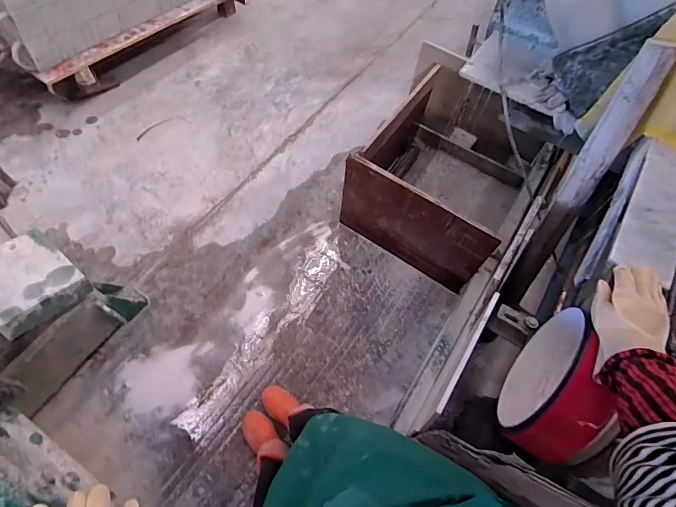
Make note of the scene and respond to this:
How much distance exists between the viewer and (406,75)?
2057 mm

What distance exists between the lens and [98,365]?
49.04 inches

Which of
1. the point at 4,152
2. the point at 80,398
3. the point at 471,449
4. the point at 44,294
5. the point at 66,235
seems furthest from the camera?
the point at 4,152

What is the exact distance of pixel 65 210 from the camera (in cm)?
152.1

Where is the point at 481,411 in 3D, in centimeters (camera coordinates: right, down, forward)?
(37.4, 41.1, 96.8)

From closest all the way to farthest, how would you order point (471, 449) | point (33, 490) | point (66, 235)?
point (33, 490)
point (471, 449)
point (66, 235)

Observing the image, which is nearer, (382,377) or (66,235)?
(382,377)

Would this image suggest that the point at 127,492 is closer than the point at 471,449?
No

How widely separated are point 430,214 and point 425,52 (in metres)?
0.916

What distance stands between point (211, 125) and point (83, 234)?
0.753 m

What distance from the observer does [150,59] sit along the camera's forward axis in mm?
2002

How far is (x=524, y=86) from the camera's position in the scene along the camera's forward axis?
3.260 ft

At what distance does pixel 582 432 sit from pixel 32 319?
123.9 centimetres

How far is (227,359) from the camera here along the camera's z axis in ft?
4.174

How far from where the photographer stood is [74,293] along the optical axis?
3.364ft

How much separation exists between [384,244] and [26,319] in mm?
1140

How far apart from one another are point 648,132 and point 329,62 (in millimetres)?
1708

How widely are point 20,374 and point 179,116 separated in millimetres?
1306

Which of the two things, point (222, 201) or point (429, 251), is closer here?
point (429, 251)

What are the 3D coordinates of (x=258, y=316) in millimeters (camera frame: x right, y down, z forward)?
(-289, 228, 1349)

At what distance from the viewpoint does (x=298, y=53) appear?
85.48 inches

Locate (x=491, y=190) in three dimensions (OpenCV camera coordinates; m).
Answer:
(0.693, -0.283, 1.672)

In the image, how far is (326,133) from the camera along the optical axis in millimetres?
1815
